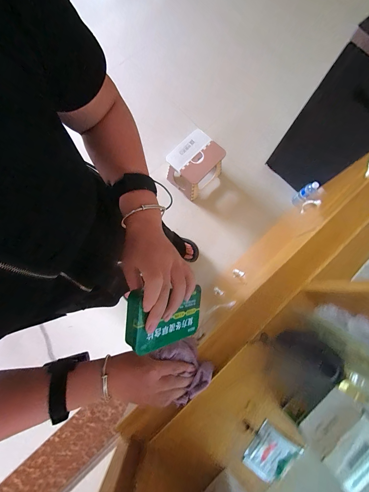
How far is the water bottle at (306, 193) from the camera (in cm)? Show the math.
Edges: (291, 200), (317, 200)
Real span ≈ 15.2 cm
Span in the image = 317 - 291 = 26 px
Focal length ≈ 220 px
Depth = focal length × real span / span in the image = 220 × 15.2 / 26 = 128.6 cm
